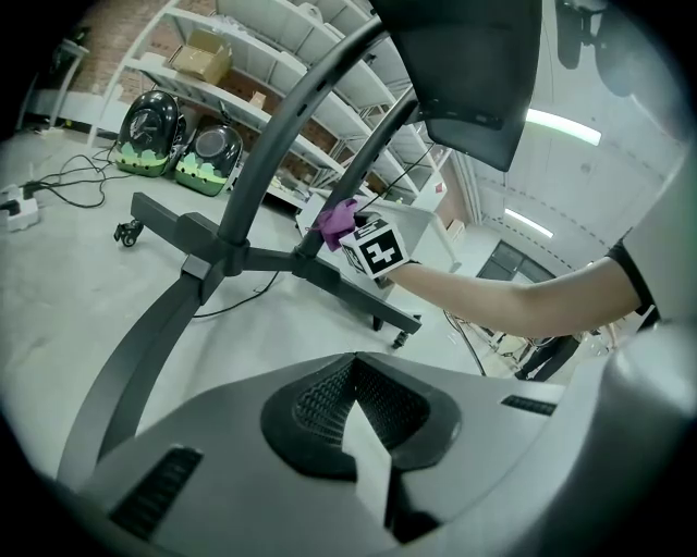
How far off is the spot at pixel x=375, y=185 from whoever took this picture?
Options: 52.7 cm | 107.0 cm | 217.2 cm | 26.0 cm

217.2 cm

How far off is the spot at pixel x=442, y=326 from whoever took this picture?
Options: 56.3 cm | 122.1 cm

122.1 cm

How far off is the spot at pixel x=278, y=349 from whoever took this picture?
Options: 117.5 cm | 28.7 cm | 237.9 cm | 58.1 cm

28.7 cm

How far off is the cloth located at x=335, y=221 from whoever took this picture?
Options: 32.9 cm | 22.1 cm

32.9 cm

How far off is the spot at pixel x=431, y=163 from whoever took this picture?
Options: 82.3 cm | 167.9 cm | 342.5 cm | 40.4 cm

167.9 cm

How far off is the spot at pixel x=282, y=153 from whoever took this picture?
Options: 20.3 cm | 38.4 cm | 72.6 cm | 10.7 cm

20.3 cm

